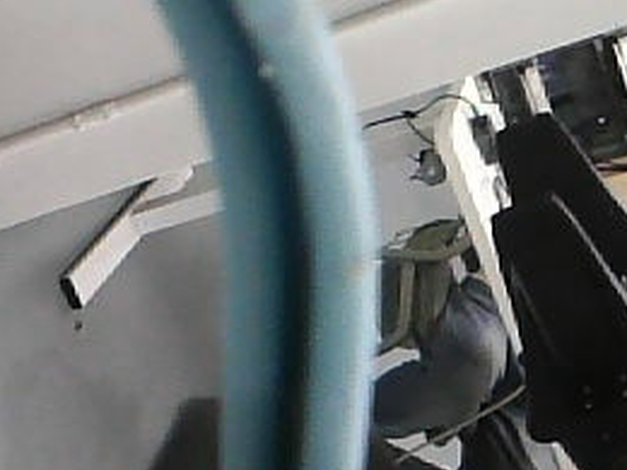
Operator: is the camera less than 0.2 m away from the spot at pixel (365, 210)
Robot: Yes
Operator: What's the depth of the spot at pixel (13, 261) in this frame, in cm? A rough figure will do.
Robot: That's 183 cm.
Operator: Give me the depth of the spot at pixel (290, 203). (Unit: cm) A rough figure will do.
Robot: That's 8 cm.
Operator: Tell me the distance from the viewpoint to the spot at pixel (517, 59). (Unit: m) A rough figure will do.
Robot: Maybe 1.40 m.
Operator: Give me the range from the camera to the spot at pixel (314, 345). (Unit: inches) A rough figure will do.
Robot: Its depth is about 3 in.
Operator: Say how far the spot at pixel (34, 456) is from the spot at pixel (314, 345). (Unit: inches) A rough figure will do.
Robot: Straight line: 69 in.
